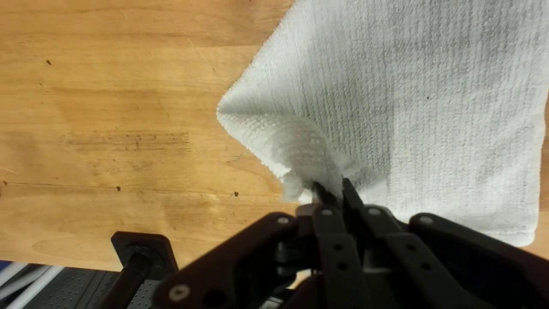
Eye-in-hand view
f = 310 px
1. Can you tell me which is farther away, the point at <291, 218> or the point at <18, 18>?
The point at <18, 18>
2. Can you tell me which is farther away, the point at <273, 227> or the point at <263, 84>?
The point at <263, 84>
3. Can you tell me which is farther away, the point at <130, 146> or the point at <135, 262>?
The point at <135, 262>
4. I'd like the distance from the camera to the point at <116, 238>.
38.8 cm
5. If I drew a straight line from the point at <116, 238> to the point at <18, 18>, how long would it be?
25.0 cm
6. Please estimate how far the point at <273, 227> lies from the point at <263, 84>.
15.3 cm
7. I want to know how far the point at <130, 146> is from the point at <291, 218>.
25.3 cm
